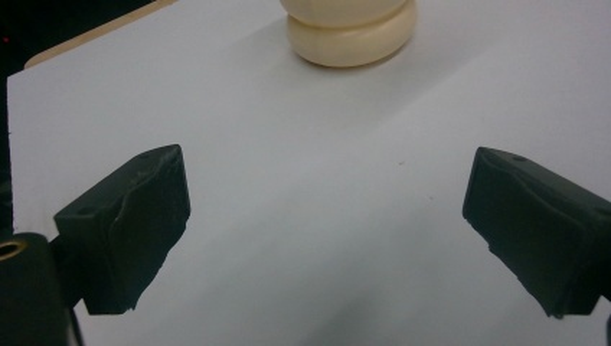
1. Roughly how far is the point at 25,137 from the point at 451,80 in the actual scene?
35.0 cm
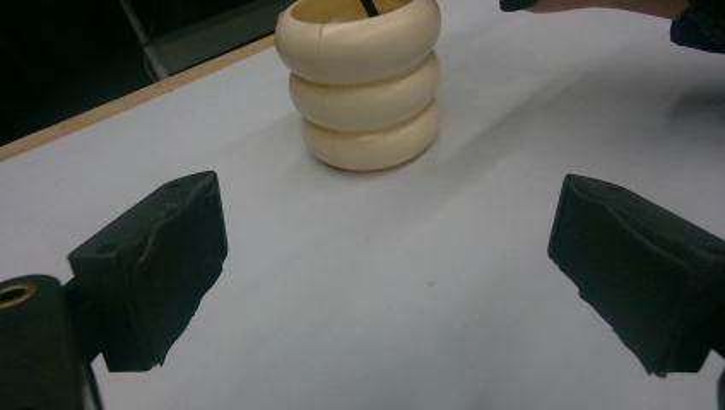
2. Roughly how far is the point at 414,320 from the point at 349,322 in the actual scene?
3.2 cm
